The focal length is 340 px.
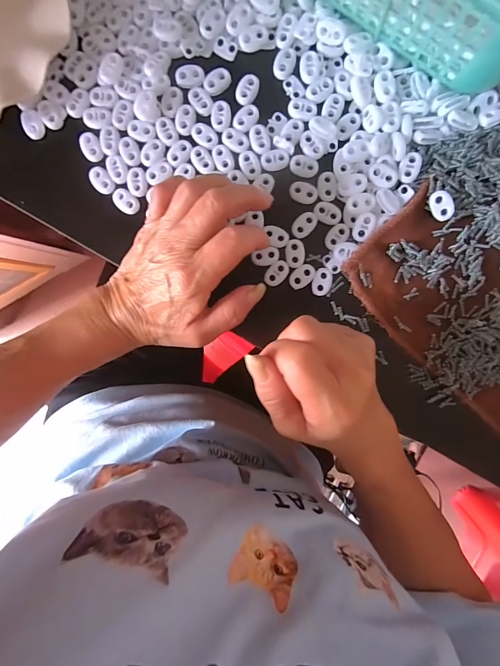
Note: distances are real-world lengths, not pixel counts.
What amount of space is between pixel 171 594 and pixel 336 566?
108 millimetres

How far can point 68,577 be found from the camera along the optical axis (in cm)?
16.3

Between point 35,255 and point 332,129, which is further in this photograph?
point 35,255

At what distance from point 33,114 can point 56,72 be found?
0.04m

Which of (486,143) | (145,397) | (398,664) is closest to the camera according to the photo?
(398,664)

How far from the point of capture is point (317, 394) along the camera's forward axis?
19.0 cm

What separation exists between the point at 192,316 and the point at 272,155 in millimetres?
146

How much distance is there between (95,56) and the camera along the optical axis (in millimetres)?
270

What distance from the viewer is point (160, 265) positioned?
23.3cm

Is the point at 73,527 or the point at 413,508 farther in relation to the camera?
the point at 413,508

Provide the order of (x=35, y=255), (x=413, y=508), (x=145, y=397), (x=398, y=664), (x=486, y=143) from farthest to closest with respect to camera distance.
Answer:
(x=35, y=255), (x=145, y=397), (x=413, y=508), (x=486, y=143), (x=398, y=664)

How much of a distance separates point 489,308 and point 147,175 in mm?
298

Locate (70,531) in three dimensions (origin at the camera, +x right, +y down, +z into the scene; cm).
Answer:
(-9.7, 10.7, 18.6)

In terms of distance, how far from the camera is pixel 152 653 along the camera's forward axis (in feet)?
0.49

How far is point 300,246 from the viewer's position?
27.4 cm

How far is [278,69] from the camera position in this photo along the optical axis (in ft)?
0.87

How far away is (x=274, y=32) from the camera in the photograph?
263 mm

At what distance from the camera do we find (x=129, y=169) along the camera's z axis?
10.91 inches

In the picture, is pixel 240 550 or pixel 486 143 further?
pixel 486 143

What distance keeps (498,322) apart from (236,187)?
232 millimetres

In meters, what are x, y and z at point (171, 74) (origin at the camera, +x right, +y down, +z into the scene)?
(-0.063, -0.209, 0.272)

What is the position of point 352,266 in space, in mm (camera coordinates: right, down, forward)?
(82, -52, 265)

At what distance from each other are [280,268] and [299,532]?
19.6 centimetres
